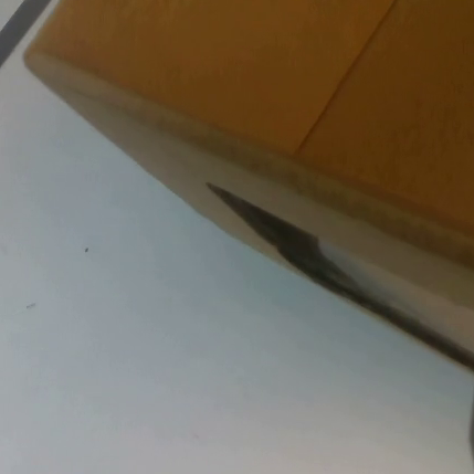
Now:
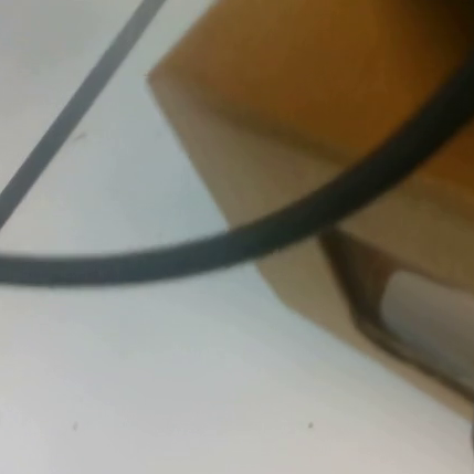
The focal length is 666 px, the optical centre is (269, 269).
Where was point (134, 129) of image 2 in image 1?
out of view
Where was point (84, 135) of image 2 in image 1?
out of view
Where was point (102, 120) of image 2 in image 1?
out of view
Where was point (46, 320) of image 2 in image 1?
[50, 162]
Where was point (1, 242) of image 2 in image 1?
out of view
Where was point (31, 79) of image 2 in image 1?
out of view
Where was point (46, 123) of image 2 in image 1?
out of view
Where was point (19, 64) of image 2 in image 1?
out of view
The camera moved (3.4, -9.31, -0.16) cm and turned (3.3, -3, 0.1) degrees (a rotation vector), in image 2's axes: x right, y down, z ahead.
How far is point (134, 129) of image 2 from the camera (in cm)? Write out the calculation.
Same point in image 1: out of view, so can't triangulate
Depth ≈ 61.7 cm
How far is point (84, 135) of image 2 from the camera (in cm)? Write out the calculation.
Same point in image 1: out of view, so can't triangulate
Depth ≈ 63.3 cm
